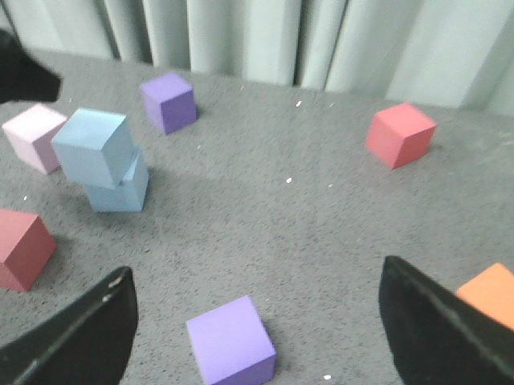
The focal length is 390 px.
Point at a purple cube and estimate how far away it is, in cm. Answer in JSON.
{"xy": [233, 346], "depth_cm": 33.6}
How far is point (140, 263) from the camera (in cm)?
46.0
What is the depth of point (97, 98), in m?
0.680
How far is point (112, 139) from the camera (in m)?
0.433
